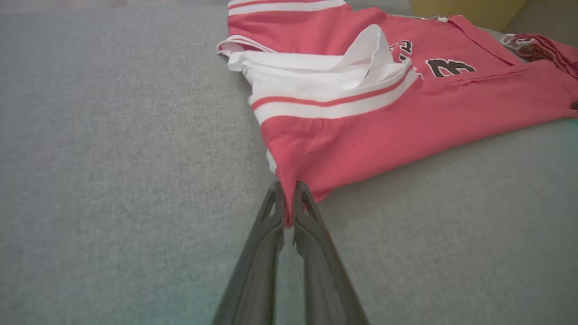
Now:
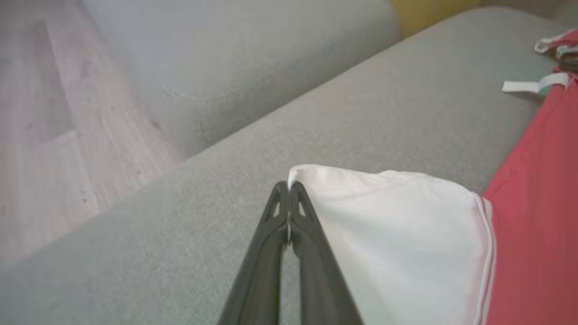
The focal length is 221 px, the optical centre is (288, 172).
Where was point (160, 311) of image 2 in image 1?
[134, 22]
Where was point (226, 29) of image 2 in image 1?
out of view
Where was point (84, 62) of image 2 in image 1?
out of view
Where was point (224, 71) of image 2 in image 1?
out of view
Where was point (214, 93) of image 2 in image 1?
out of view
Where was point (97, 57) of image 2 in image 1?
out of view
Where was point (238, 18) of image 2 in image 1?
out of view
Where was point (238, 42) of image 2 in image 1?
out of view
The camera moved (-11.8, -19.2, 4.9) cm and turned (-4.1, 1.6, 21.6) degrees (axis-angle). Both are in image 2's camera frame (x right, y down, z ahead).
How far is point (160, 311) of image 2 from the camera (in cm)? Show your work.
In image 1: (134, 22)
Lens distortion: too large to triangulate
Depth by eye ~ 14.7 cm
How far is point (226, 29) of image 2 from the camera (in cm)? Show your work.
In image 1: out of view, so can't triangulate
Depth by eye ~ 37.7 cm
